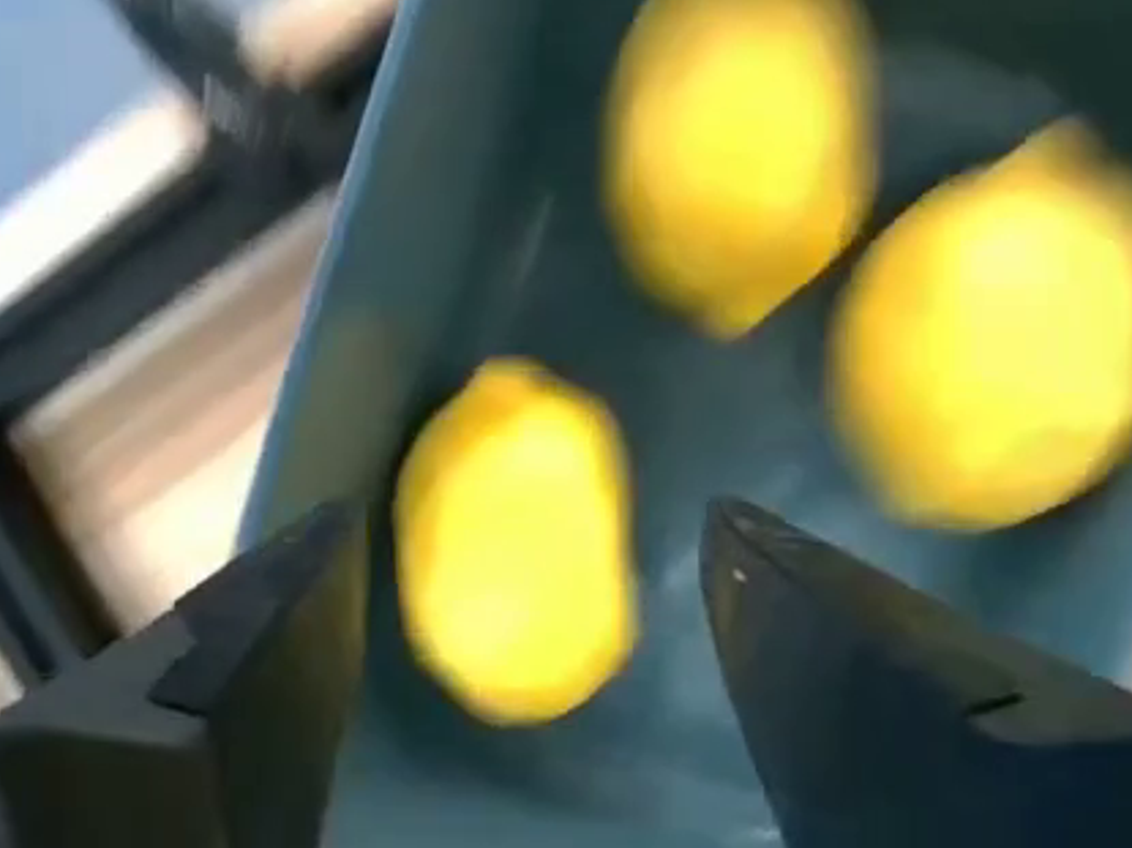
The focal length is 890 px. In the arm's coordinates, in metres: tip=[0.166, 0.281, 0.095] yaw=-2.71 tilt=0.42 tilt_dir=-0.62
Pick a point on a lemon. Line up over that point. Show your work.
Lemon: pixel (508, 508)
Spot straight below the gripper: (584, 495)
Offset right in the picture ≈ -0.013 m
Offset up in the picture ≈ -0.003 m
Picture right, in the arm's axes = (cos(yaw), sin(yaw)) = (cos(-2.71), sin(-2.71)) = (-0.908, -0.418)
Picture up, in the arm's axes = (-sin(yaw), cos(yaw)) = (0.418, -0.908)
Move = offset right * picture right + offset up * picture up = -0.013 * (-0.908, -0.418) + (-0.003) * (0.418, -0.908) = (0.011, 0.008) m
New position = tip + move = (0.166, 0.281) + (0.011, 0.008) = (0.177, 0.289) m
Length of the move = sqrt(0.011^2 + 0.008^2) = 0.014 m
Lined up already (within 0.02 m)? 0.014 < 0.02, so yes
